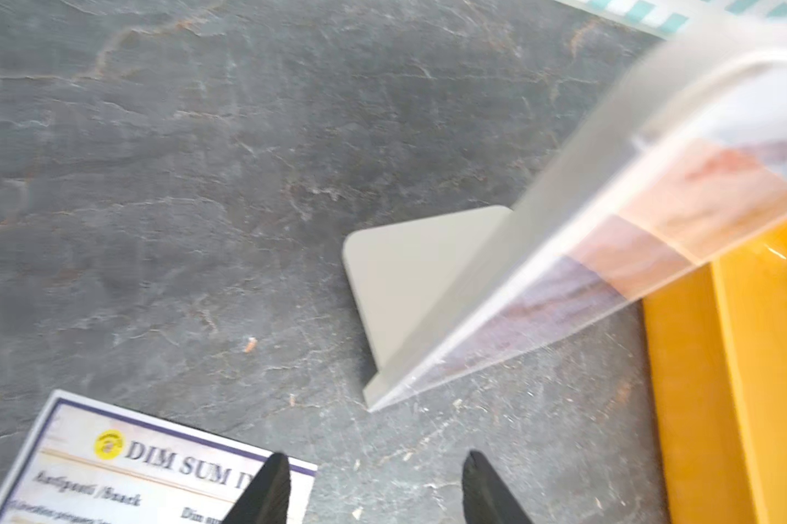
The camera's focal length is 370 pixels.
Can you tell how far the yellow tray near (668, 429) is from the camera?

0.284 meters.

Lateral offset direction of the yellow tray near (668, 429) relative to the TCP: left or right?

Right.

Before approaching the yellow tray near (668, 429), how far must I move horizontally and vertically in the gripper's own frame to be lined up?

0.229 meters right; 0.147 meters down.

